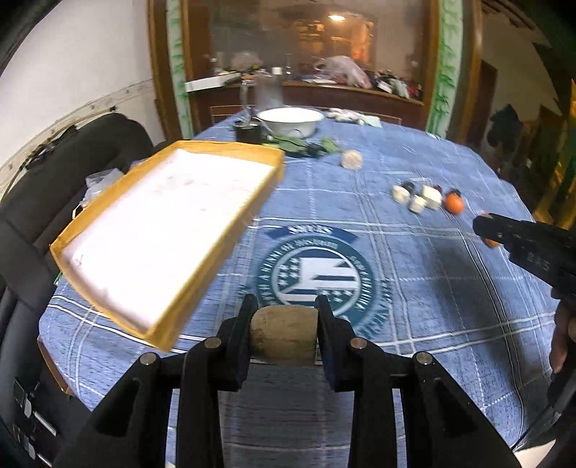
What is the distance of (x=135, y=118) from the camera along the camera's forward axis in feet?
3.391

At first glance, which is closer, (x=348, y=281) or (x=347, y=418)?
(x=347, y=418)

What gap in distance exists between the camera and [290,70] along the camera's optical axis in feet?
2.869

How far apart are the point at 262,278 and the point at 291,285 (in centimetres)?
2.8

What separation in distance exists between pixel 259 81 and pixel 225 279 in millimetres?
530

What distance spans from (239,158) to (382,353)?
366mm

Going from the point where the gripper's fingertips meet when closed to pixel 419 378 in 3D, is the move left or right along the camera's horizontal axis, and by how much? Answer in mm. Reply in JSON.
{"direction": "right", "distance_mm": 45}

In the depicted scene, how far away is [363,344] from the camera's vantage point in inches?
2.95

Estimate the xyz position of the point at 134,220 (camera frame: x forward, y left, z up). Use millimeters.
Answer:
(265, 218, 34)

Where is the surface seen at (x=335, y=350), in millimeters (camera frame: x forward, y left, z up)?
(76, -19, -40)

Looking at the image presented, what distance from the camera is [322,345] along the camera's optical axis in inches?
3.42

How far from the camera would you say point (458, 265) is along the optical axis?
0.713 feet

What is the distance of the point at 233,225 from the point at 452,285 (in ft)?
0.819

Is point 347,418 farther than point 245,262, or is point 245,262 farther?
point 245,262

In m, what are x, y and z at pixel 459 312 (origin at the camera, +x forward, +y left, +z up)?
(0.173, -0.183, -0.073)

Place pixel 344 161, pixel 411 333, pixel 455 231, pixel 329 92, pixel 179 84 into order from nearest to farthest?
pixel 411 333
pixel 455 231
pixel 344 161
pixel 329 92
pixel 179 84

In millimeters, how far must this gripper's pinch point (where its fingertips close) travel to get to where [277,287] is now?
76

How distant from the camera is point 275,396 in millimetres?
135

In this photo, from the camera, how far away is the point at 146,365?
60 mm

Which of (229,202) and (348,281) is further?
(229,202)

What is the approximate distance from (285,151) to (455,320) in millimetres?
378

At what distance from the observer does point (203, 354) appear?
0.229 feet

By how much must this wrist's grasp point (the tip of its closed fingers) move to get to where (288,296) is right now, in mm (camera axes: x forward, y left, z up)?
(68, -3, -14)

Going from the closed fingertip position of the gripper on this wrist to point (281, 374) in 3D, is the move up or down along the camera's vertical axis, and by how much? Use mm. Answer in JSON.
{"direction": "down", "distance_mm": 64}

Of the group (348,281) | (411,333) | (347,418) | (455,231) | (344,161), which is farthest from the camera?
(344,161)

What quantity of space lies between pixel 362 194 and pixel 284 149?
0.579 ft

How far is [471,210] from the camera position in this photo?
29.9cm
